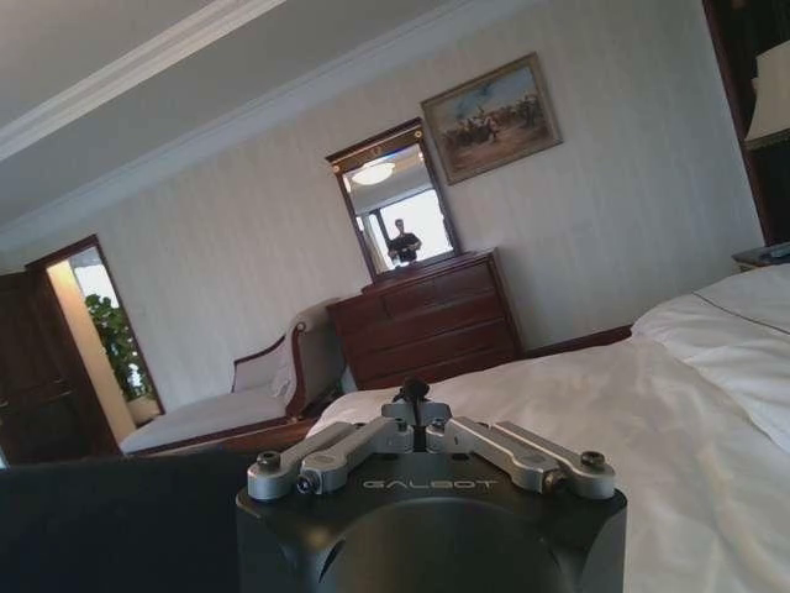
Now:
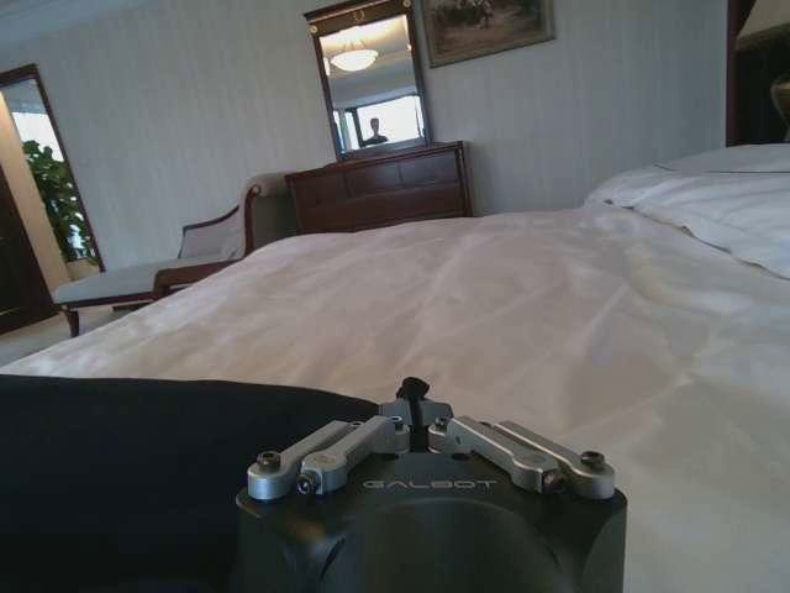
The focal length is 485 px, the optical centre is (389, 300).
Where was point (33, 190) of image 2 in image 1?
[95, 338]
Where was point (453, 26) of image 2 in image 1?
[464, 146]
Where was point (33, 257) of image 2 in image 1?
[98, 402]
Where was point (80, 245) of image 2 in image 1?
[139, 382]
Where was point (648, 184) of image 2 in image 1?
[698, 342]
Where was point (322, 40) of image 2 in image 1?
[345, 176]
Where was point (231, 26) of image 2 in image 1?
[262, 175]
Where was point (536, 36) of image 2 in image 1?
[545, 143]
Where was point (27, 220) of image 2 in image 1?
[91, 368]
